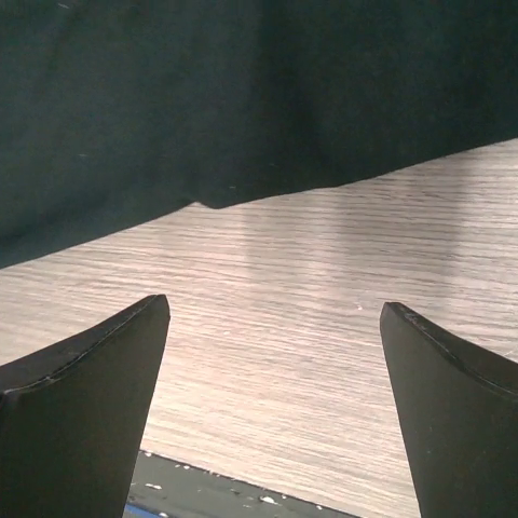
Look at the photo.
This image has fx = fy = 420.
**What forward distance along the approach axis separates the fingertips from the black cloth at (90, 118), in meters? A rough figure will do.**
0.11 metres along the approach axis.

**what sideways move puts the gripper in line with the black cloth at (90, 118), in meters? A rough figure will do.**
For the black cloth at (90, 118): 0.09 metres left.

